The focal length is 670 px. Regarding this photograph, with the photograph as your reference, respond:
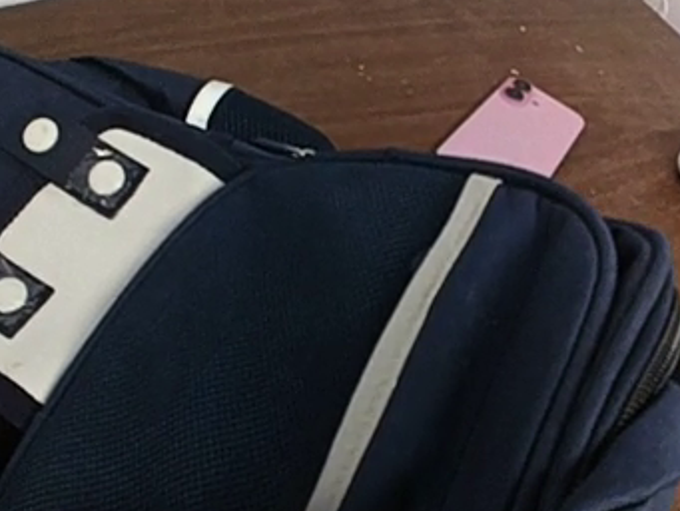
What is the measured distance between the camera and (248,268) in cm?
20.8

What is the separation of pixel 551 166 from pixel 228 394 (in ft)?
1.08

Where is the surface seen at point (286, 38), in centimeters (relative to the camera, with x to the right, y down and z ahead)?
(-4.2, -15.9, 47.9)

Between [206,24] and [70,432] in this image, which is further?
[206,24]

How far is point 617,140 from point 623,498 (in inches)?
18.03

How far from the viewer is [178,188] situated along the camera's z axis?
25.3cm

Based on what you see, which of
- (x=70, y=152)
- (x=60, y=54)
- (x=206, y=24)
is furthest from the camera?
(x=206, y=24)

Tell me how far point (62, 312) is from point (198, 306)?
0.168 feet

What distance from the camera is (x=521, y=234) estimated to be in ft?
0.55

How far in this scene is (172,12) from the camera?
47.3 centimetres

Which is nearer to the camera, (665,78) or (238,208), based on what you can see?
(238,208)

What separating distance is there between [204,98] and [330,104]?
0.15m

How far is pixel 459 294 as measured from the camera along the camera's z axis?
0.17 meters

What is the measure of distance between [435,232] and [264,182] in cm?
7.6

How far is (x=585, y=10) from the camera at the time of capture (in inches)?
26.01

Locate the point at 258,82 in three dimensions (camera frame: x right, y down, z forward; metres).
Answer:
(-0.056, -0.115, 0.438)

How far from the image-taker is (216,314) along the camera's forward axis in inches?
8.08

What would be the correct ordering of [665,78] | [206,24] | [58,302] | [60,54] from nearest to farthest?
1. [58,302]
2. [60,54]
3. [206,24]
4. [665,78]

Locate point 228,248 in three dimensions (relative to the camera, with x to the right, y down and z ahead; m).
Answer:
(-0.037, -0.003, 0.220)

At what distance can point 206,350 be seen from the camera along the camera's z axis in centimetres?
19.9

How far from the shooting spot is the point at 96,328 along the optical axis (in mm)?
213

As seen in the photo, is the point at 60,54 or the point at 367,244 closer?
the point at 367,244

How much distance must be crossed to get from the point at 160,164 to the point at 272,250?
8.1cm
